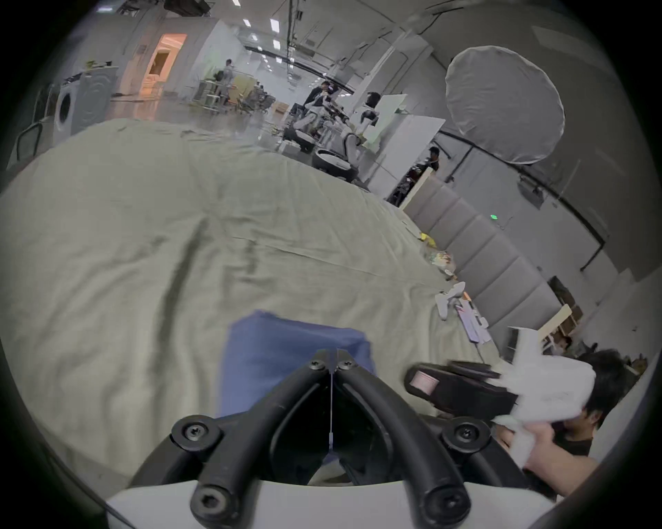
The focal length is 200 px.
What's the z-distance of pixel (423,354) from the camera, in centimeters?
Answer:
Looks like 36.8 centimeters.
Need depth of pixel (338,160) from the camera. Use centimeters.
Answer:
That's 266.5 centimeters.
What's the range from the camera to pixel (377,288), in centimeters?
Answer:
45.4 centimeters from the camera.
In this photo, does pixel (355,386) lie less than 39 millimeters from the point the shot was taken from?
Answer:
No
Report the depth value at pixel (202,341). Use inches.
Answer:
Approximately 7.2 inches.
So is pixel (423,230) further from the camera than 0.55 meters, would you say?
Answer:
Yes
